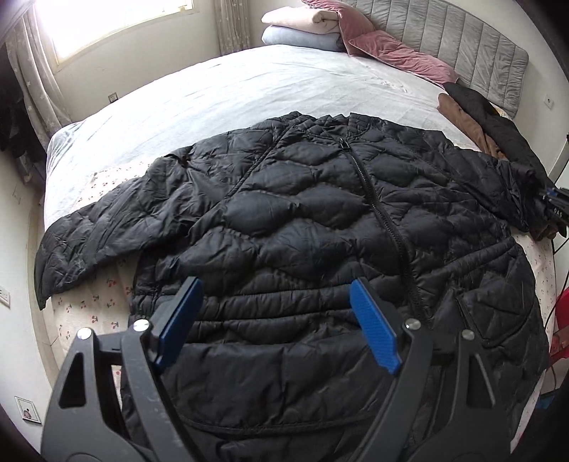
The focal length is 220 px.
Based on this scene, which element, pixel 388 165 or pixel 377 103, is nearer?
pixel 388 165

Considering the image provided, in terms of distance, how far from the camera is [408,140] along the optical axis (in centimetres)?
32.9

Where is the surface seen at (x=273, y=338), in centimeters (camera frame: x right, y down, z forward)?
(-0.3, 9.3, 16.5)

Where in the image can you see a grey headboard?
[462, 46]

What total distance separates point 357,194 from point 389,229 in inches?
2.33

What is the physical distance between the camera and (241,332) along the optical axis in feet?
0.553

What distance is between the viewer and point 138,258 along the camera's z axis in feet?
0.740

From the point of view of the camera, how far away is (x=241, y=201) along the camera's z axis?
24.0cm

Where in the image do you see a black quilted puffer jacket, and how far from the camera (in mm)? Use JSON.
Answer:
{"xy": [302, 221], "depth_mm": 226}

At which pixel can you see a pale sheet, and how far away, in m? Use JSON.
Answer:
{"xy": [213, 92], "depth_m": 0.538}

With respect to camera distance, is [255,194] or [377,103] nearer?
[255,194]

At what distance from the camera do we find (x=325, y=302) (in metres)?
0.183

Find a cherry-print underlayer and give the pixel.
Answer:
(95,305)

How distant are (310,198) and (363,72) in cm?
78.9

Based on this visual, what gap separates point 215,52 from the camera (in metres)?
1.541

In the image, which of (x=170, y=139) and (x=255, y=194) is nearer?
(x=255, y=194)

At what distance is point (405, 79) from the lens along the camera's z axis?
2.235 ft

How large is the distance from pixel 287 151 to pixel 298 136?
0.054 meters

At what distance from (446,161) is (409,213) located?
7.32 inches

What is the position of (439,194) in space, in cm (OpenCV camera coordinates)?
(23.4, -4.7, 25.0)

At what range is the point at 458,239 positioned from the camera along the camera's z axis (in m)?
0.209
